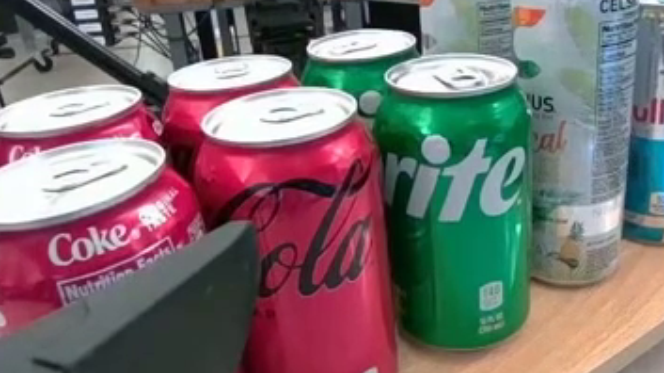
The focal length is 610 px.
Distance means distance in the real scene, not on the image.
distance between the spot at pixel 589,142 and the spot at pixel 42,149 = 22.5 centimeters
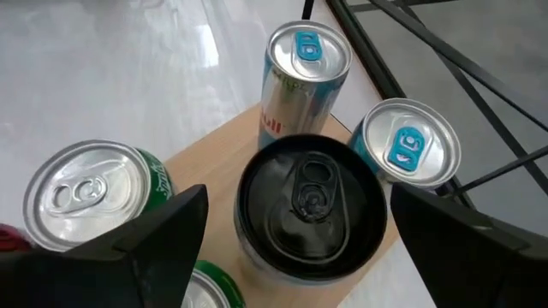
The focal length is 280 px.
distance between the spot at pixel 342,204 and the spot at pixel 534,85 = 234.4 centimeters
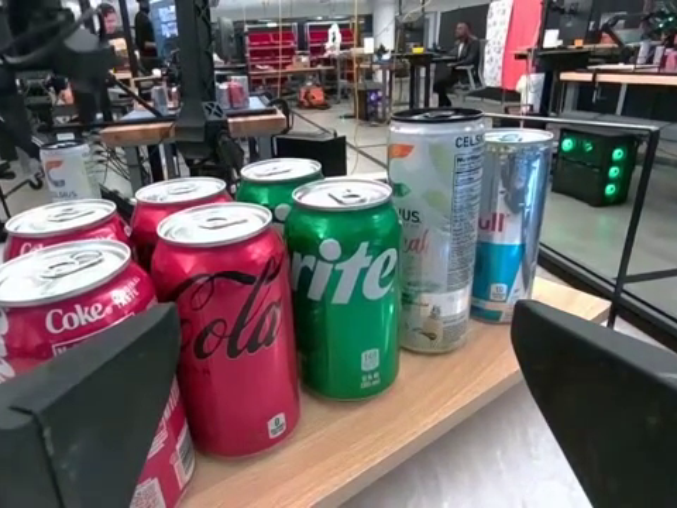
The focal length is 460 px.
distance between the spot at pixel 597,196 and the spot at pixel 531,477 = 365.6 centimeters
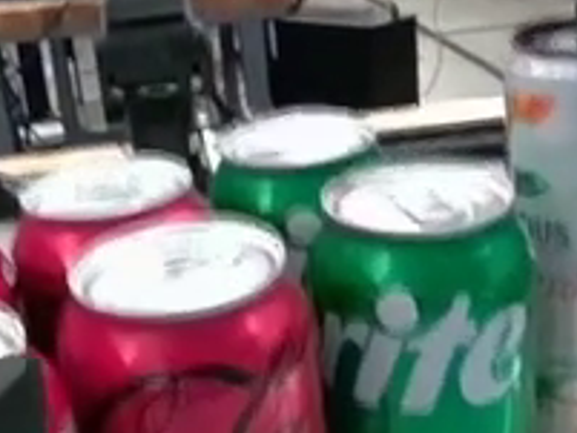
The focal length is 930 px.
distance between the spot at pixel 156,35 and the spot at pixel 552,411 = 49.8 centimeters
